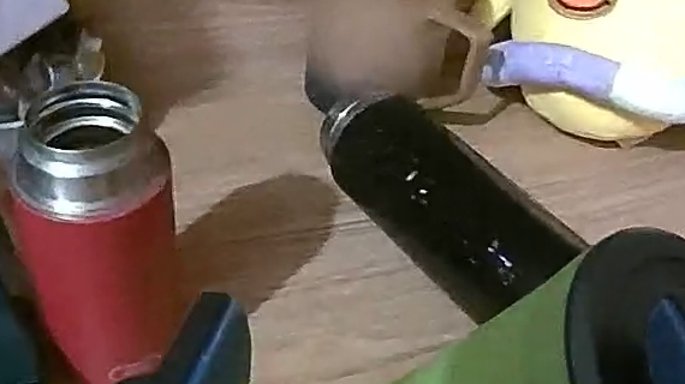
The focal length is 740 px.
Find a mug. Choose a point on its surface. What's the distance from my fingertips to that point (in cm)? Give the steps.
Where the fingertips would meet: at (445, 314), depth ≈ 13.1 cm
Mug: at (386, 16), depth ≈ 42.2 cm
Forward = object depth − fingertip depth = 42.2 − 13.1 = 29.1 cm
Right of the fingertips ≈ -3.4 cm
Down from the fingertips ≈ -9.6 cm
Total distance = √(forward² + right² + down²) = √(29.1² + (-3.4)² + (-9.6)²) = 30.8 cm
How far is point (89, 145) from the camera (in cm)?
23.3
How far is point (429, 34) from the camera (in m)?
0.43
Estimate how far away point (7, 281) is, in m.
0.25
